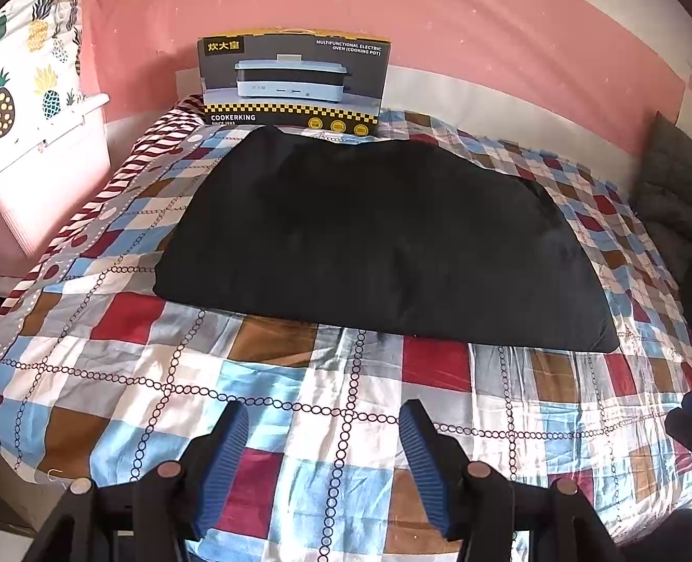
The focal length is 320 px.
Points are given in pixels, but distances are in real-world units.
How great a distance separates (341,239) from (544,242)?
24.2 cm

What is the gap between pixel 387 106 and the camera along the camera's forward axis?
82.7 centimetres

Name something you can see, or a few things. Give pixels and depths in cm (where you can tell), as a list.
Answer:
- large black garment (379, 240): 29.4 cm
- cooker box (294, 84): 62.1 cm
- checked bedspread (275, 396): 24.4 cm
- pink storage bin (15, 193)

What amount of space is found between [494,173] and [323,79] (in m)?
0.43

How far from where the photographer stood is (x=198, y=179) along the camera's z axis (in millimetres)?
486

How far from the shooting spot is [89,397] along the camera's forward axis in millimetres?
205

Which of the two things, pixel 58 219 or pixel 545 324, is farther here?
pixel 58 219

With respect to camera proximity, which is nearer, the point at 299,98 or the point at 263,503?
the point at 263,503

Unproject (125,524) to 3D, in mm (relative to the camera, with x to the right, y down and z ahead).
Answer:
(-56, 60, 49)

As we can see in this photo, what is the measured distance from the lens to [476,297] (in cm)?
28.9

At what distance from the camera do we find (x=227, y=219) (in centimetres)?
29.8

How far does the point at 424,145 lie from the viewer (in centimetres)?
43.5

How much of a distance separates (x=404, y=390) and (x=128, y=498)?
9.71 inches

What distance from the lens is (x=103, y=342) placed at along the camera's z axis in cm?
24.7

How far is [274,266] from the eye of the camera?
0.28 m

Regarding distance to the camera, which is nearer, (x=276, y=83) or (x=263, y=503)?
(x=263, y=503)

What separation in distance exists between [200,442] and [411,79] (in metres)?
0.95

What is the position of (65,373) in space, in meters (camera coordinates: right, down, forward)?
(-0.273, 0.080, 0.213)
